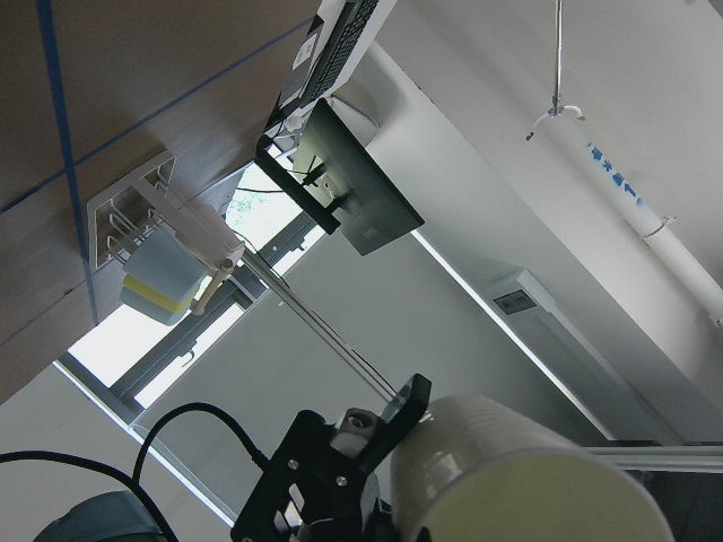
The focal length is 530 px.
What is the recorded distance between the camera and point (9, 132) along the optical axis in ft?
1.38

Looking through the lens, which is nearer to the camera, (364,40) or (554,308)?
(364,40)

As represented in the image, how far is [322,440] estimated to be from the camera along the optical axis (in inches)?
7.54

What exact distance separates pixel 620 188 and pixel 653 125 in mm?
381

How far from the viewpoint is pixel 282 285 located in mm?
1414

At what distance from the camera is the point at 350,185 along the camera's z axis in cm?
115.7

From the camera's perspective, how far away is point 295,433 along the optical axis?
206 millimetres

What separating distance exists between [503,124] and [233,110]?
74.19 inches

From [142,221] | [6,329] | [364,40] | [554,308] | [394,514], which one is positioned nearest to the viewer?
[394,514]

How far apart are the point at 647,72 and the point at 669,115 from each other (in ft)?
0.76

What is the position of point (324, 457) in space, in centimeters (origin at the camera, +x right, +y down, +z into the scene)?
(-1.3, 6.6, 18.9)

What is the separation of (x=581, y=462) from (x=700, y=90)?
2658mm

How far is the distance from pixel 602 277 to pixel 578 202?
0.36 meters

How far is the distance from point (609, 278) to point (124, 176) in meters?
2.28

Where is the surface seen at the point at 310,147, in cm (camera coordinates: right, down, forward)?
(-11.9, -29.0, 119.9)

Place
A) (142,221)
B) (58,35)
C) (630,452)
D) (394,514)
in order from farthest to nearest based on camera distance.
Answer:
1. (630,452)
2. (142,221)
3. (58,35)
4. (394,514)

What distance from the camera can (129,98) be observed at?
52.6 centimetres

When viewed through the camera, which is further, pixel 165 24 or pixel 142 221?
pixel 142 221

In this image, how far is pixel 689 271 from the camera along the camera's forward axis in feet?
8.08

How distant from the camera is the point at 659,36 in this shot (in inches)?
88.03

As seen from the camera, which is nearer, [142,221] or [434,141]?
[142,221]

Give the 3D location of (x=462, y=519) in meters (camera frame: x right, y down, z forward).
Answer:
(0.035, 0.085, 0.182)

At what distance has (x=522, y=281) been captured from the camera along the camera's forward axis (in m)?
2.63
